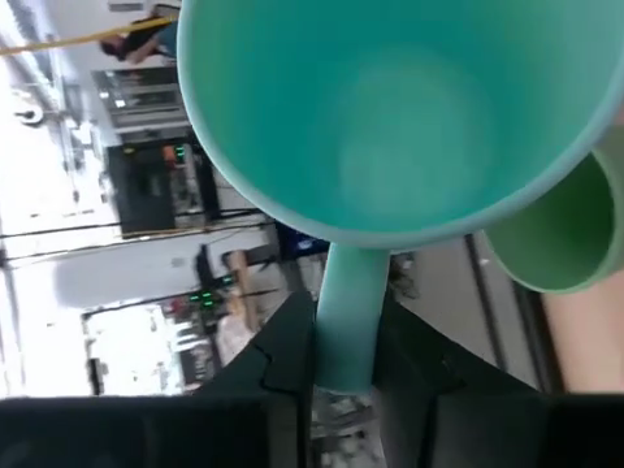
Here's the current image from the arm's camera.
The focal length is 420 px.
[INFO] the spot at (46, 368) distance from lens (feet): 10.4
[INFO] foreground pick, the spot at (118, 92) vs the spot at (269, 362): spot at (269, 362)
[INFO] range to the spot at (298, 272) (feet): 8.5
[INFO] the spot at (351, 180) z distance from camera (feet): 0.4
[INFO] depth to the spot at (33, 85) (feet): 11.8
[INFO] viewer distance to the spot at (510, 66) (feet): 0.4
